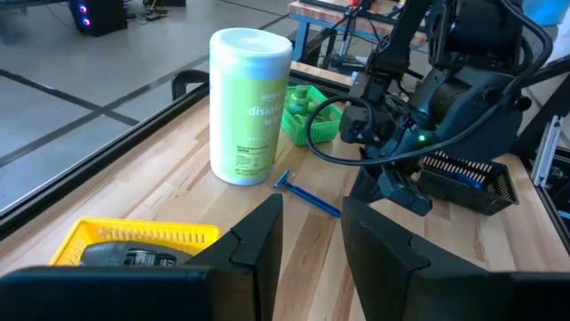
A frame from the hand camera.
Hooking the yellow tray at (189, 237) and towing it leftward across the picture would take it which way, toward the centre or away from the centre? Format: JSON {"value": "away from the centre"}
To slide the yellow tray at (189, 237) to the nearest side edge of the photo, which way should it move, right or left? Format: JSON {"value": "left"}
